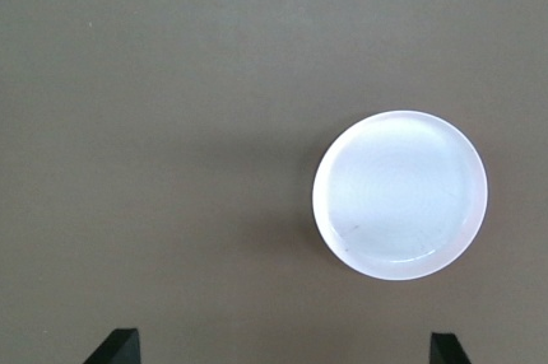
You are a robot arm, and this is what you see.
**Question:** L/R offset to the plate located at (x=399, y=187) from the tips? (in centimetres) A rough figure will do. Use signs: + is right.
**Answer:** +10

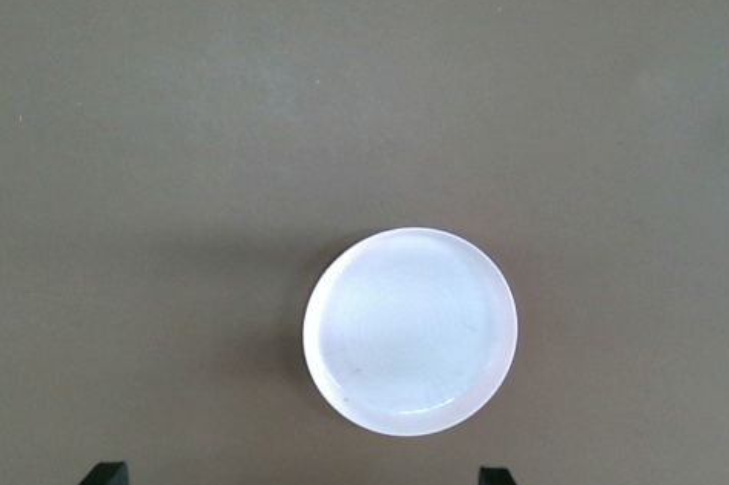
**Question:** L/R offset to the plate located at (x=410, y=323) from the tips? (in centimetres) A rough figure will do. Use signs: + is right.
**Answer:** +7

